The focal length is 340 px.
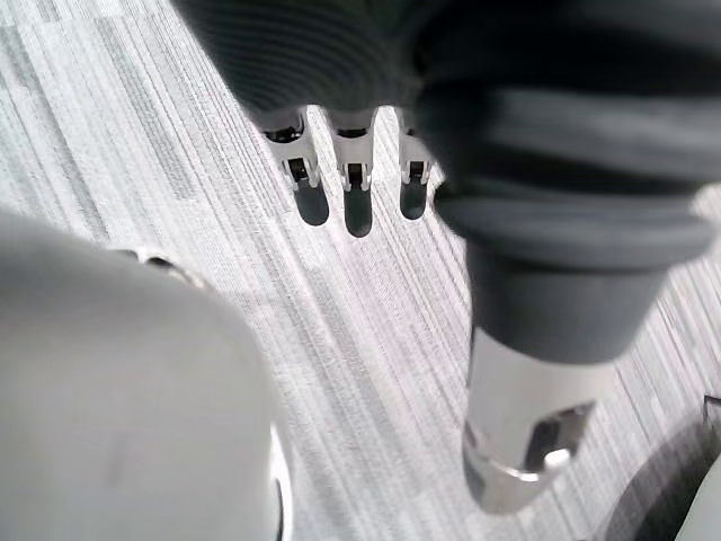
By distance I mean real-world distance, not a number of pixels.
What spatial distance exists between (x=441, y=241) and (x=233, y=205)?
0.40 meters

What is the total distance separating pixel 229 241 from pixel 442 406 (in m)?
0.48

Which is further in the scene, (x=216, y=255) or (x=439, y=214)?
(x=216, y=255)

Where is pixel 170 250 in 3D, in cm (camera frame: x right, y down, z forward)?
(-29.2, -4.3, 49.8)

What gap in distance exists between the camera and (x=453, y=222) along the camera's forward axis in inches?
2.41

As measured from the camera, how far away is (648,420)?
0.91 metres

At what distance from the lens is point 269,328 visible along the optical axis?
0.54 metres

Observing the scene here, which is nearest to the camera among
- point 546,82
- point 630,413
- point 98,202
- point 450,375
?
point 546,82

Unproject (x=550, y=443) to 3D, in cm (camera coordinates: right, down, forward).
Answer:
(3.5, 3.2, 6.7)

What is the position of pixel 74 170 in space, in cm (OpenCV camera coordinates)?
(-40.8, -15.1, 46.8)

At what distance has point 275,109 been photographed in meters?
0.07

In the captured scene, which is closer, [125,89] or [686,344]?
[125,89]

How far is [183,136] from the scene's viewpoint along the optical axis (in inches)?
20.92

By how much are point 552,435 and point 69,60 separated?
2.366 feet

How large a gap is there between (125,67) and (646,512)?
4.684 ft

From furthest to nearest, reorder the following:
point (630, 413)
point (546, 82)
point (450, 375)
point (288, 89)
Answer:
point (630, 413), point (450, 375), point (288, 89), point (546, 82)

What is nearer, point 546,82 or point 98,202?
point 546,82

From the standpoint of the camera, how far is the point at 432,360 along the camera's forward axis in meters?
0.65

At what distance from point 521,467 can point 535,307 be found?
0.116 ft

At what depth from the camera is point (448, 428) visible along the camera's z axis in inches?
25.28

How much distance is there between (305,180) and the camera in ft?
0.48

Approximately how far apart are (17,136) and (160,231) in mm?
211

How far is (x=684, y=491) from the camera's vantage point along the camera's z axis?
924 mm
